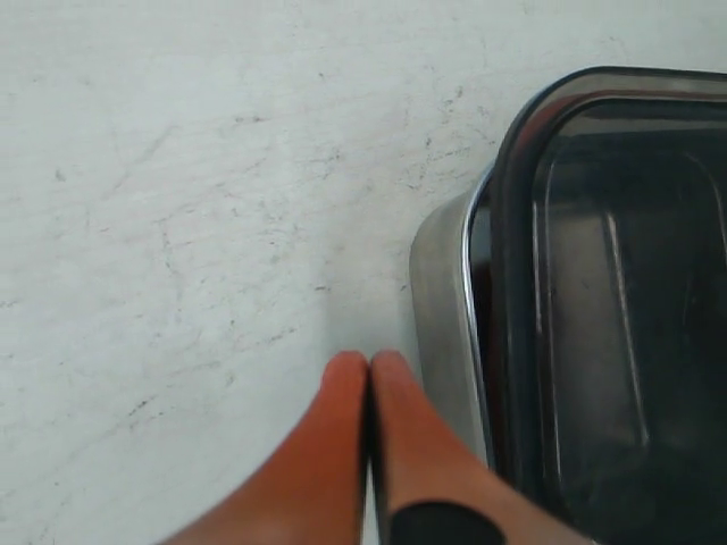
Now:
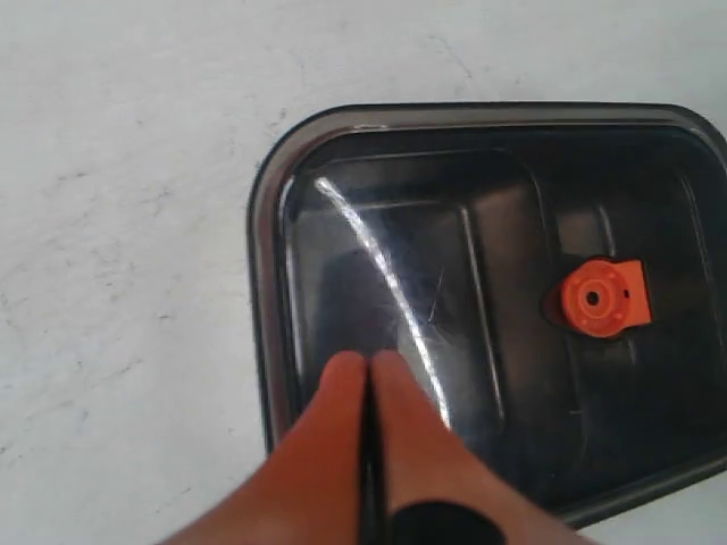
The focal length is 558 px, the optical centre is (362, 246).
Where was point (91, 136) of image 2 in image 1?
[273, 81]
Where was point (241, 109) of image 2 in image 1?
[420, 80]
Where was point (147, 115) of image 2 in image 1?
[329, 69]
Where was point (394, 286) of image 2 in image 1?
moved
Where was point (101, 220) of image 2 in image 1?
[272, 173]
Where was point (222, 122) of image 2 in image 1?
[400, 89]
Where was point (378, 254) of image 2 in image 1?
moved
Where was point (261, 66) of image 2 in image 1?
[445, 38]
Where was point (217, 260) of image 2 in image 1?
[378, 236]
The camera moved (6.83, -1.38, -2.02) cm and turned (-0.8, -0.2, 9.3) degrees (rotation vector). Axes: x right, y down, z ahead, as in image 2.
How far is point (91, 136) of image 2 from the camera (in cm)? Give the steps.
Same point in image 1: (273, 81)
Lens distortion: small
Without the rotation = (273, 81) rotated by (0.8, 0.2, -9.3) degrees = (248, 89)
Shift in x = 248 − 91 = 157 px
Pixels from centre = 248 − 362 = -114 px
Depth = (focal length × move right − pixels from centre × move ahead) ÷ shift = (558 × 6.83 − (-114) × (-2.02)) ÷ 157 = (3811.14 − 230.28) ÷ 157 = 3580.86 ÷ 157 = 22.8 cm
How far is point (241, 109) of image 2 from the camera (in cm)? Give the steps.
Same point in image 1: (420, 80)
Lens distortion: small
Without the rotation = (420, 80) rotated by (0.8, 0.2, -9.3) degrees = (394, 64)
Shift in x = 394 − 241 = 153 px
Pixels from centre = 394 − 362 = 32 px
Depth = (focal length × move right − pixels from centre × move ahead) ÷ shift = (558 × 6.83 − 32 × (-2.02)) ÷ 153 = (3811.14 − (-64.64)) ÷ 153 = 3875.78 ÷ 153 = 25.3 cm
